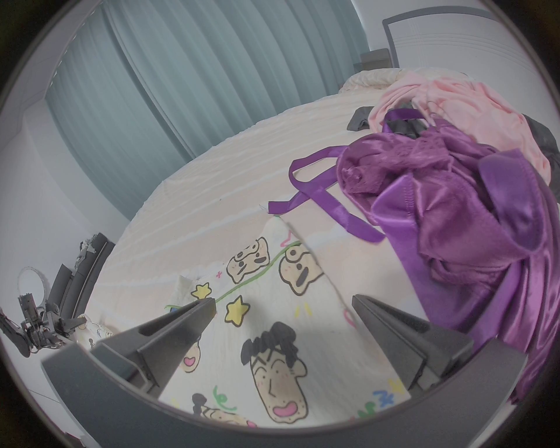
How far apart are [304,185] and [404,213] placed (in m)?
0.108

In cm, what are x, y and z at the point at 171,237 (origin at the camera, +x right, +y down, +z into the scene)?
(-20.9, 2.6, 25.4)

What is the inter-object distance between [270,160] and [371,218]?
0.233 m

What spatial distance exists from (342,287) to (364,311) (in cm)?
2.4

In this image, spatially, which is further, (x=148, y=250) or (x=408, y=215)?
(x=148, y=250)

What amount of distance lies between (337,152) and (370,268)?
0.160 meters

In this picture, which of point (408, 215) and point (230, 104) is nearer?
point (408, 215)

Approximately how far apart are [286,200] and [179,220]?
251 mm

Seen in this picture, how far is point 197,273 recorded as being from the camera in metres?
0.159

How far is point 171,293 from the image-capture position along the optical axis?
15.4 centimetres

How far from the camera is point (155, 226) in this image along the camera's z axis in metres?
0.349

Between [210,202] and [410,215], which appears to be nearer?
[410,215]

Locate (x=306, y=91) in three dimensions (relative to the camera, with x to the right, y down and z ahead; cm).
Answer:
(19.8, -98.8, 88.9)

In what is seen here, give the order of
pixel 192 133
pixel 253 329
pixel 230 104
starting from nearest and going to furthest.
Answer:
pixel 253 329 → pixel 230 104 → pixel 192 133

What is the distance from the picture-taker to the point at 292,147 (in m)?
0.291

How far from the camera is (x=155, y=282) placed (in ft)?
0.606

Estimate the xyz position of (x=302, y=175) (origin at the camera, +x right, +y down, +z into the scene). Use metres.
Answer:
(0.031, -0.066, 0.196)

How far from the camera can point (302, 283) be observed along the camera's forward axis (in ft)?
0.342

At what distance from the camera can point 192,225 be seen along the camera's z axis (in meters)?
0.246

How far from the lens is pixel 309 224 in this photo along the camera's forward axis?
14.1cm

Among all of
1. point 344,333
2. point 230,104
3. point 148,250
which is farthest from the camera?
point 230,104

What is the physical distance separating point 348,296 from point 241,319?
81 millimetres

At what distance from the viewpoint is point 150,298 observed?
164 mm
